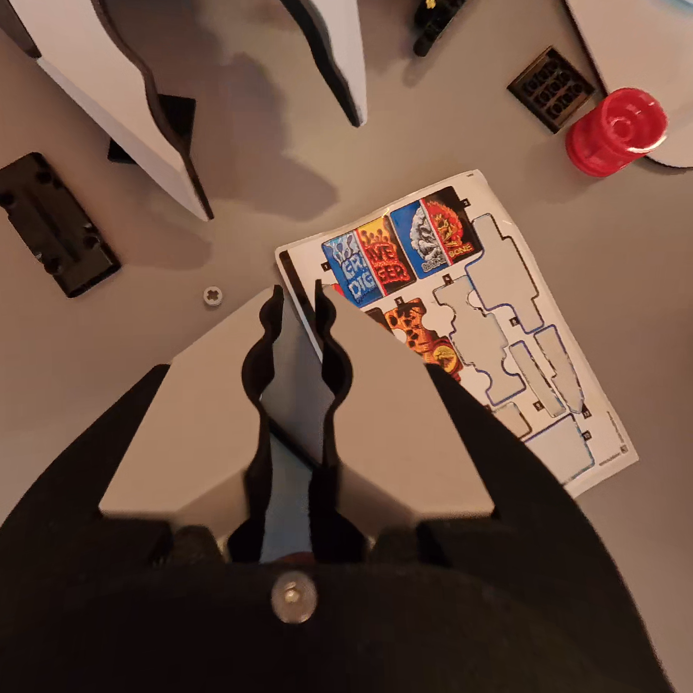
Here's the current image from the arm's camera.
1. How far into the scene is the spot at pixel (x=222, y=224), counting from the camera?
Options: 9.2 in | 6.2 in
6.2 in
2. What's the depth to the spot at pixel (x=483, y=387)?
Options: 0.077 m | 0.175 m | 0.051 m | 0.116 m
0.175 m
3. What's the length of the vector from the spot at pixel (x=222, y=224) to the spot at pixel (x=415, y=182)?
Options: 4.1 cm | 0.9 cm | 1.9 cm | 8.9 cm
8.9 cm
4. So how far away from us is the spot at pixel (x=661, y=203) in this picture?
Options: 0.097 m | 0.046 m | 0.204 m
0.204 m
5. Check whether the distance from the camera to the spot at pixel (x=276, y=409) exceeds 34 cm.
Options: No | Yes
No
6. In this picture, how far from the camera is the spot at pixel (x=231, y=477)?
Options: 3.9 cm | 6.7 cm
6.7 cm
